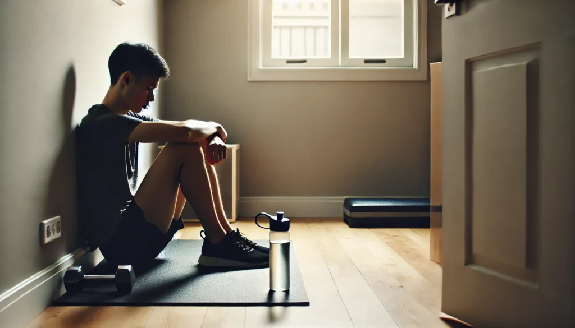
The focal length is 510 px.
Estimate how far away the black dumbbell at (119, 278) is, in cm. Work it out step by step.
Edge pixels: (63, 279), (135, 279)
Real size ~ 24.2 cm
Size in the image = 135 - 63 = 72 px
Depth = focal length * real size / size in the image = 510 * 24.2 / 72 = 171.4 cm
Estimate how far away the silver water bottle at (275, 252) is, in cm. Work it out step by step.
Edge pixels: (276, 211), (278, 291)
Real size ~ 26.5 cm
Size in the image = sqrt((278 - 276)**2 + (291 - 211)**2) = 80 px
Depth = focal length * real size / size in the image = 510 * 26.5 / 80 = 168.9 cm
